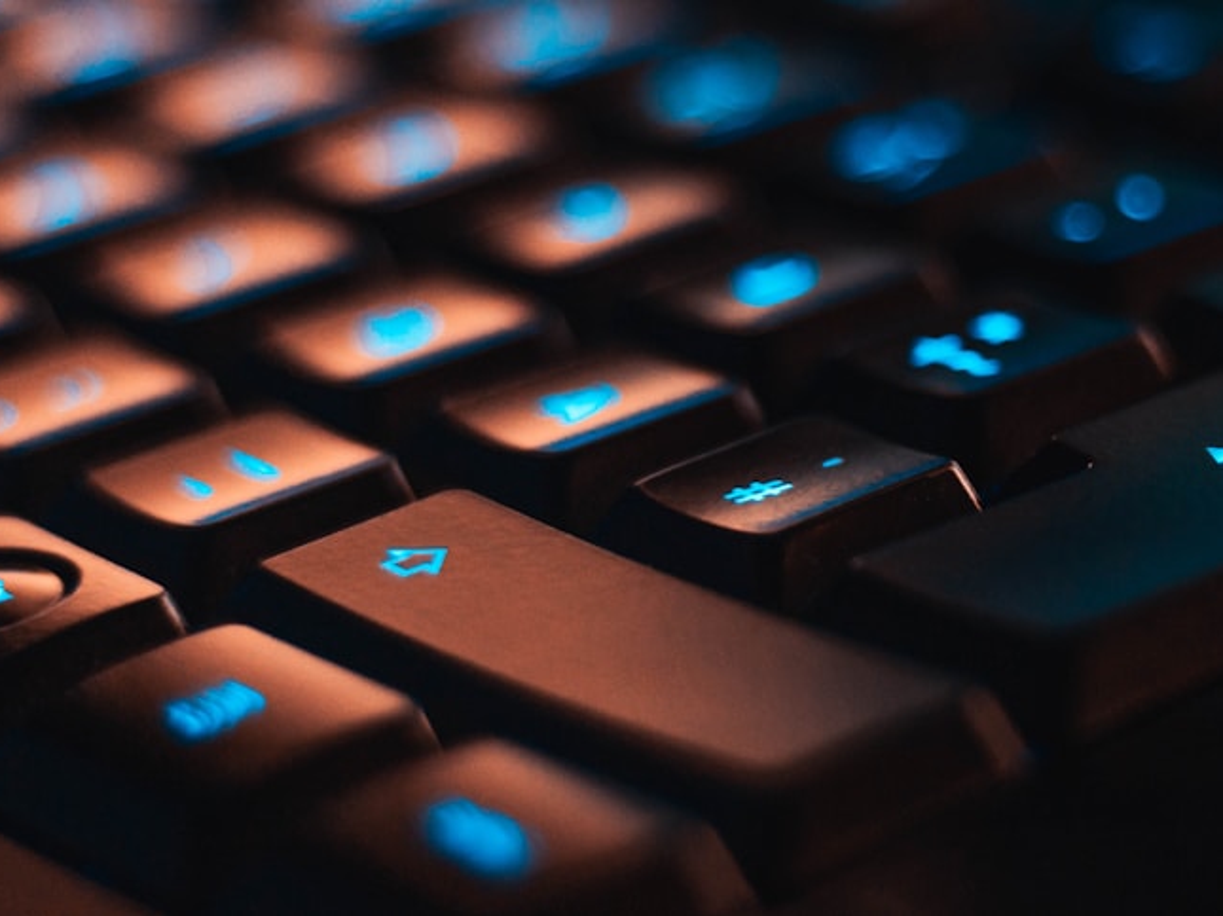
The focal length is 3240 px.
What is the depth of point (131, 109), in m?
0.244
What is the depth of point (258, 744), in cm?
15.7
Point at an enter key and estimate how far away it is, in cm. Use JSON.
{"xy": [1182, 552], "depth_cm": 16.4}
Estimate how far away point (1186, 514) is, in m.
0.168
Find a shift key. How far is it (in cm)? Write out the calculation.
Position in the image: (639, 676)
Edge pixels: (270, 562), (990, 784)
Span in pixels = √((990 − 270)² + (784 − 562)²) = 753 px
Physical span ≈ 3.7 cm
Distance = focal length × physical span / span in pixels = 3240 × 3.7 / 753 = 15.9 cm
